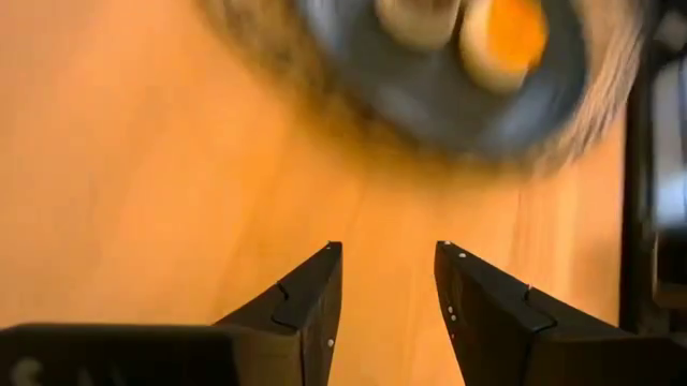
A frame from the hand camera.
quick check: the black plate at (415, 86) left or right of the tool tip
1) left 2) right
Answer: 2) right
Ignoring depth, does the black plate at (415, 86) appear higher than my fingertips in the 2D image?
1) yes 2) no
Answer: 1) yes
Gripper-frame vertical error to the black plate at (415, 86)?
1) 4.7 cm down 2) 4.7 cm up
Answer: 2) 4.7 cm up
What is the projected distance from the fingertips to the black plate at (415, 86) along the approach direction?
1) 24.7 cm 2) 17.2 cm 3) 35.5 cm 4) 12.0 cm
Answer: 4) 12.0 cm
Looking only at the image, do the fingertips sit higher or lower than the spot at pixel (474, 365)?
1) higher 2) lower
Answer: 1) higher
